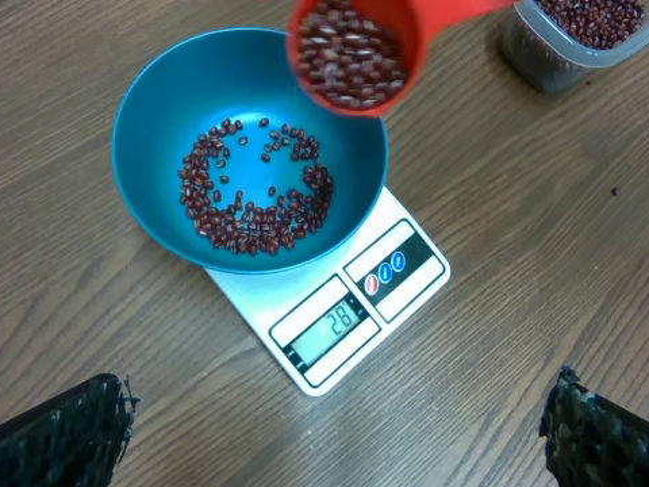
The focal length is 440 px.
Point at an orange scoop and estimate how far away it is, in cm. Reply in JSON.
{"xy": [415, 19], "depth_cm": 18.3}
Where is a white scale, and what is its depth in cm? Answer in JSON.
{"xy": [322, 310], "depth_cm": 32.8}
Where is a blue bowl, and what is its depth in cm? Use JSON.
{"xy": [221, 76], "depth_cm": 31.0}
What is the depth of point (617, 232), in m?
0.405
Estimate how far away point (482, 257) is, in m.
0.379
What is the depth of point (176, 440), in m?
0.308
